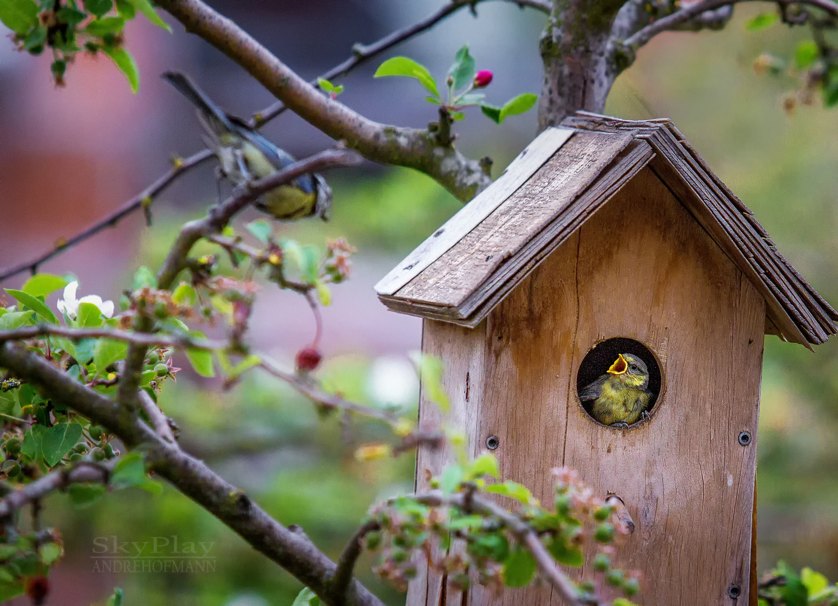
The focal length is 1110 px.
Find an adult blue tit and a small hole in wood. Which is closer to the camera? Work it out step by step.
Adult blue tit: at (253, 159), depth ≈ 52.3 cm
Small hole in wood: at (619, 382), depth ≈ 42.6 cm
Compare the depths: 42.6 < 52.3
Answer: small hole in wood
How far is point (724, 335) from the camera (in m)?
0.435
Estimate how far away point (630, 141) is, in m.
0.404
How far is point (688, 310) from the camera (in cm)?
43.1
